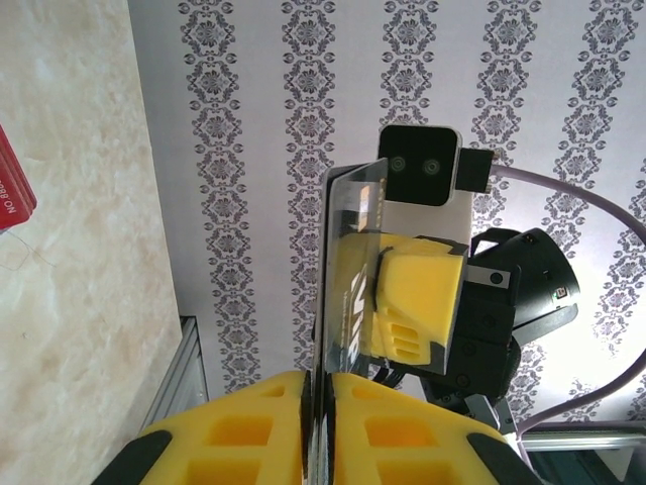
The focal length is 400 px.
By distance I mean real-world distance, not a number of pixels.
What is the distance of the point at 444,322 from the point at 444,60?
0.50m

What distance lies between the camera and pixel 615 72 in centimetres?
54.7

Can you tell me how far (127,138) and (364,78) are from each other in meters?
0.32

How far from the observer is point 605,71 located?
0.55 meters

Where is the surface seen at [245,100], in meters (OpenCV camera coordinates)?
(-0.099, -0.203, 0.555)

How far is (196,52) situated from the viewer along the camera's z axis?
0.53 meters

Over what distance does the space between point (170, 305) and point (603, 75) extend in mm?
691

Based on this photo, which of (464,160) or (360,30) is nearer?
(464,160)

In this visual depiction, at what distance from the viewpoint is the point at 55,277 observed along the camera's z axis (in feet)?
1.01

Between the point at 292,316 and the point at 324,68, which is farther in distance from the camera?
the point at 292,316

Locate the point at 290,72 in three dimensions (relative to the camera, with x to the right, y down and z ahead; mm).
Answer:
(-36, -238, 542)

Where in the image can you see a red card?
(12, 186)

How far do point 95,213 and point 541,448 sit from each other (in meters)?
0.92

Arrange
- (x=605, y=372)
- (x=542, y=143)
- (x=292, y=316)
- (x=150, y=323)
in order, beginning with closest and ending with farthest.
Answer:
(x=150, y=323) < (x=542, y=143) < (x=292, y=316) < (x=605, y=372)

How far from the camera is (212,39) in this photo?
524 mm

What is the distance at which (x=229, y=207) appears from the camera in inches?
24.19

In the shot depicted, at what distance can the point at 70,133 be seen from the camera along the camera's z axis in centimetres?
33.0

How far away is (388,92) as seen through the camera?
21.81 inches

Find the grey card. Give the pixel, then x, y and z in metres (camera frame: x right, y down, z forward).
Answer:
(348, 263), at (0.008, 0.004, 0.101)
